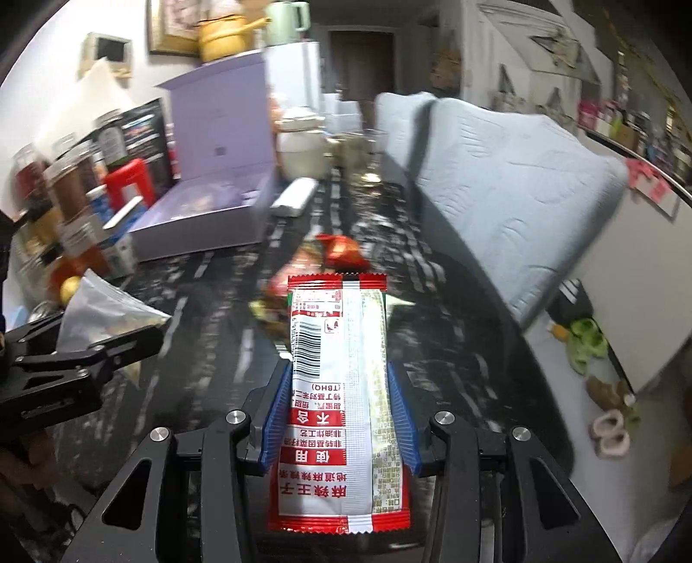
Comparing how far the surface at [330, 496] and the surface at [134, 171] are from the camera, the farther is the surface at [134, 171].
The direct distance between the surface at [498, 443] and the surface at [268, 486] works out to 14.5 centimetres.
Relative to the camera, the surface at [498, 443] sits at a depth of 6.4 centimetres.
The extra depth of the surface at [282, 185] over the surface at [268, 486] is 36.7 centimetres.
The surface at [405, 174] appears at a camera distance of 55.4 centimetres.
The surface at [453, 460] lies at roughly 5.6 centimetres from the camera.
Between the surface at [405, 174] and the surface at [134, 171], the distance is 56.8 centimetres.
